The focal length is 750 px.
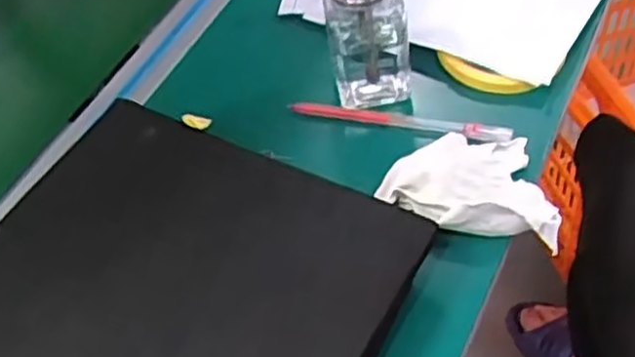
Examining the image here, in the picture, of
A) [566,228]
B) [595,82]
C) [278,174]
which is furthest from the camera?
[566,228]

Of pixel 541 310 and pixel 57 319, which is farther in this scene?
pixel 541 310

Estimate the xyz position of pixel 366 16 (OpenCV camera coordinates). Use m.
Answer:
(0.032, -0.106, 0.495)

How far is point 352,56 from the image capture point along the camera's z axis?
53.0 cm

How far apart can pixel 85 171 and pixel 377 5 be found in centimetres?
21.8

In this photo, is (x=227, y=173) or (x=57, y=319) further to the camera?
(x=227, y=173)

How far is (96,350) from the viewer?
0.411 meters

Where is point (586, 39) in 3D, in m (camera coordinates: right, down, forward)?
(0.200, -0.103, 0.550)

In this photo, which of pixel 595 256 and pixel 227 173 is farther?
pixel 595 256

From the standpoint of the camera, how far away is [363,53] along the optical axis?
0.526 metres

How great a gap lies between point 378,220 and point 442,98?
14.3 cm

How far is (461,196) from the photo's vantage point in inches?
17.99

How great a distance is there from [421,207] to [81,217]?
21.1cm

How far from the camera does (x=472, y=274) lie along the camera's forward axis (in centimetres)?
44.8

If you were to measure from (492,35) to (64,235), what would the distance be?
538mm

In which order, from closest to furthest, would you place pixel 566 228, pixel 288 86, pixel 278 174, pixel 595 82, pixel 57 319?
pixel 57 319 → pixel 278 174 → pixel 288 86 → pixel 595 82 → pixel 566 228

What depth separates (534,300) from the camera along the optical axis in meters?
1.075

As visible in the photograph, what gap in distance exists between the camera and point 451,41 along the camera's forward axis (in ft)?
2.696

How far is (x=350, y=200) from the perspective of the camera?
454 mm

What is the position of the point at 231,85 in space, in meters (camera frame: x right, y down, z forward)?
(-0.063, -0.068, 0.557)

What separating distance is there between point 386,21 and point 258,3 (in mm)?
159

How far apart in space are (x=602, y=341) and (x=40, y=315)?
38.3 cm

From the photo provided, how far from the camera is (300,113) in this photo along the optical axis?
55.4cm
